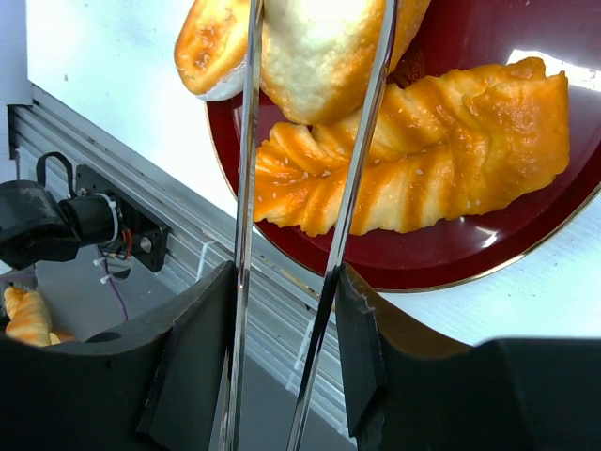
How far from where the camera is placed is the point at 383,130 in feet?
0.76

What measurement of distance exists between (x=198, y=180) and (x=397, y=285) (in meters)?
0.24

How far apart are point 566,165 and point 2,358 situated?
231 millimetres

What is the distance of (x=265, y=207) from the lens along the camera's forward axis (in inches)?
11.26

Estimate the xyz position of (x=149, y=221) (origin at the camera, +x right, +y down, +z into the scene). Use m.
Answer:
(-0.186, -0.012, 0.452)

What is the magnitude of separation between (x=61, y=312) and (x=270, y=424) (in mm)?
488

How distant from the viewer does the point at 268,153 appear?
0.28 m

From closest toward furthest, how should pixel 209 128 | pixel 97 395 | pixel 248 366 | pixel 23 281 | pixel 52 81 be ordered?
1. pixel 97 395
2. pixel 209 128
3. pixel 248 366
4. pixel 52 81
5. pixel 23 281

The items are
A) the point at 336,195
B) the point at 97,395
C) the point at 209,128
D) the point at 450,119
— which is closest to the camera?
the point at 97,395

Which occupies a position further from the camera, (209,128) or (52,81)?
(52,81)

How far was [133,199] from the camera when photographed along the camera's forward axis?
0.47 meters

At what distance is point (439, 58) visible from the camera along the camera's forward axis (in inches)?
9.31

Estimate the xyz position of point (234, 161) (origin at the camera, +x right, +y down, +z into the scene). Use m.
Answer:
(-0.060, -0.063, 0.332)

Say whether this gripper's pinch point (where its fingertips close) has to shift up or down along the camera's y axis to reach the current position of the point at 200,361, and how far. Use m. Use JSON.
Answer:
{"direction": "down", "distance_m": 0.019}

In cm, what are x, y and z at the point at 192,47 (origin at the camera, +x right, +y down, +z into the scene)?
(-8.0, -13.7, 27.1)

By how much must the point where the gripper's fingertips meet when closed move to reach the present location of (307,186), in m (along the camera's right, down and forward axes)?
(0.011, -0.049, 0.120)

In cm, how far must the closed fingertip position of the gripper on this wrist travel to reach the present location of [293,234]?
17.5

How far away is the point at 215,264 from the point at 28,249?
0.627ft

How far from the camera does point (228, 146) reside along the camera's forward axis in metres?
0.33

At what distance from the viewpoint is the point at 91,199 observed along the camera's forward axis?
1.489ft

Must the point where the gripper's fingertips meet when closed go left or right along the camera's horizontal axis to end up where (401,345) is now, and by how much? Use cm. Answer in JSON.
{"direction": "right", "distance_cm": 2.6}

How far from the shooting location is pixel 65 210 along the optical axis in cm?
43.1

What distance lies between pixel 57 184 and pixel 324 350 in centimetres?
50.7

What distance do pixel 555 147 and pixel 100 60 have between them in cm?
48.6

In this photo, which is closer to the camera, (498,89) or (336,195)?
(498,89)

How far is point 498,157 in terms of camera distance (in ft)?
0.64

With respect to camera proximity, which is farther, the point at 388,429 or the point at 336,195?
the point at 336,195
